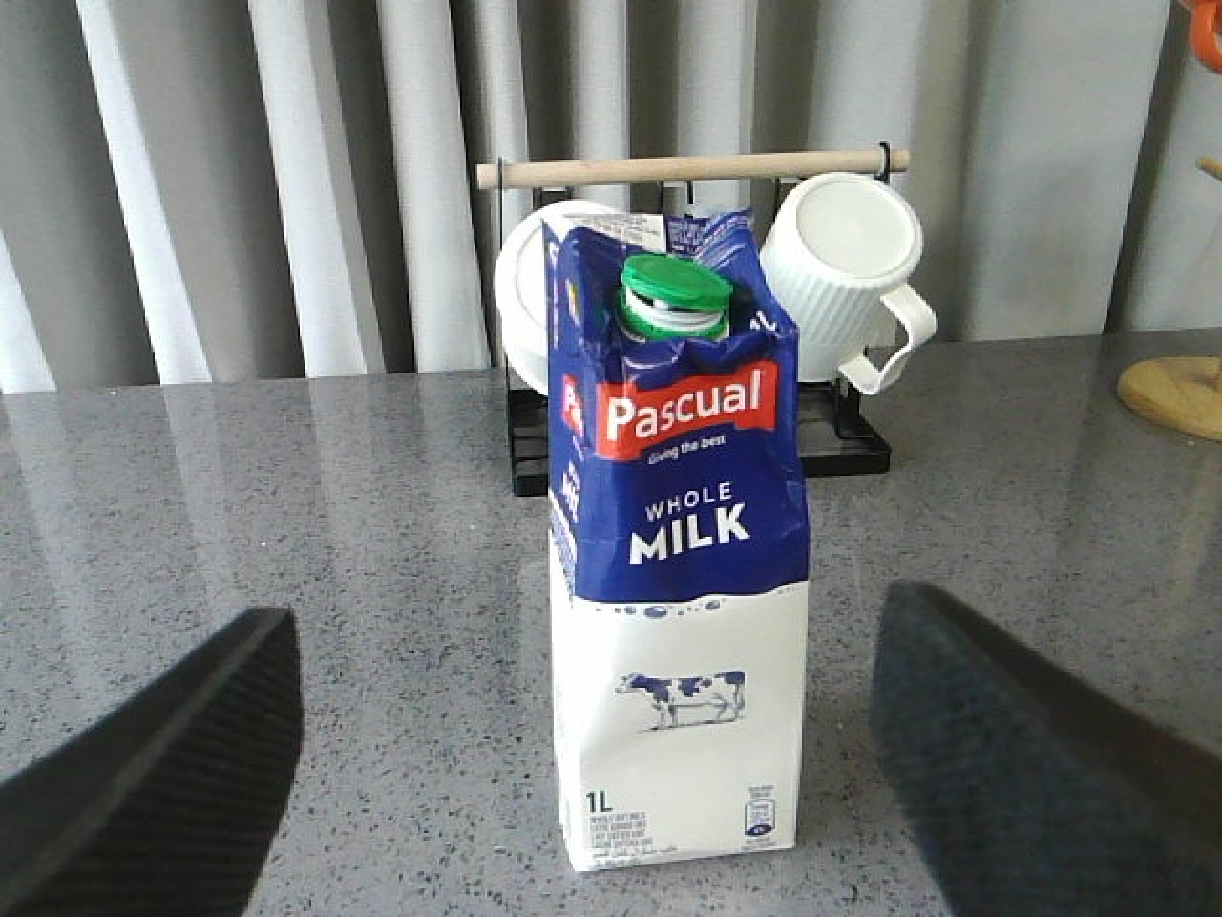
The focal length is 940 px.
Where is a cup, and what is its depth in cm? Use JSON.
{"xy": [842, 247], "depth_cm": 48.1}
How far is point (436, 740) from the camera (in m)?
0.36
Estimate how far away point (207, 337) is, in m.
0.69
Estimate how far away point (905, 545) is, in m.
0.48
